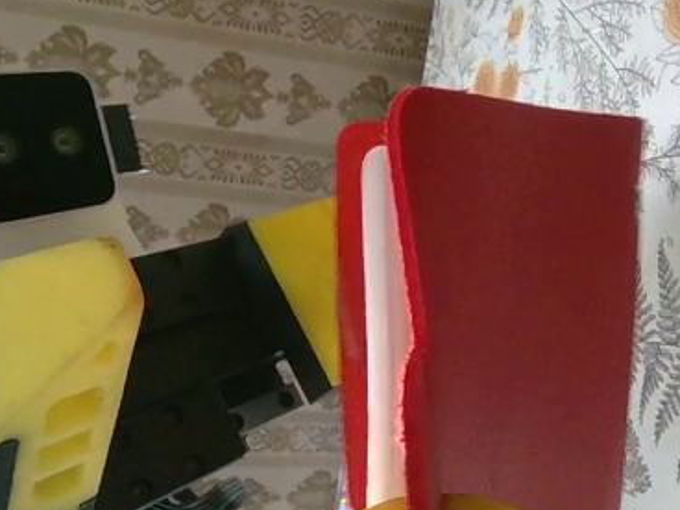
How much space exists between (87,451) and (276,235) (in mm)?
87

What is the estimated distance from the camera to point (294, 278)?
0.216 meters

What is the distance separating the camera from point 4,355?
0.133 m

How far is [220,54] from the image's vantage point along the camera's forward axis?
2.198 ft

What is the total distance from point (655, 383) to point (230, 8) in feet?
1.700

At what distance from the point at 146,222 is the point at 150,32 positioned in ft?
0.561

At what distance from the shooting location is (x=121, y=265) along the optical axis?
13.6 centimetres

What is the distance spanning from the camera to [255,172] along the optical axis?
0.702m

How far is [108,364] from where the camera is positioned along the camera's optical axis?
0.452 feet

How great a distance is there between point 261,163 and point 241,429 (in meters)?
0.497

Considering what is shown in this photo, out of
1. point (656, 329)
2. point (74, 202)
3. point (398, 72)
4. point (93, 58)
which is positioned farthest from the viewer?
point (398, 72)

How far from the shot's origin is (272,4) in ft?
2.185

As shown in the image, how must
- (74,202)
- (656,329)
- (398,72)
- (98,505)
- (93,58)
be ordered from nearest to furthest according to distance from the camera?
(98,505) < (74,202) < (656,329) < (93,58) < (398,72)

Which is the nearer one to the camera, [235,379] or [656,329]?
[235,379]

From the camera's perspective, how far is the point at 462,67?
1.743 ft

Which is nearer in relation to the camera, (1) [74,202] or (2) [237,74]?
(1) [74,202]

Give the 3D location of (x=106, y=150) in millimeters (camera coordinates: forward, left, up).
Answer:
(228, 70, 32)

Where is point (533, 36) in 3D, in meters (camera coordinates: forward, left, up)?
(0.418, -0.115, 0.130)

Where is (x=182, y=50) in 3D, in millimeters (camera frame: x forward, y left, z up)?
(663, 139, 182)

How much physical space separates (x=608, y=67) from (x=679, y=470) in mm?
188

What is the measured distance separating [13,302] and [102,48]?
0.569 metres

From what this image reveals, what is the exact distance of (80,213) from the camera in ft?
0.728

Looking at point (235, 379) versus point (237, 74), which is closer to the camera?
point (235, 379)
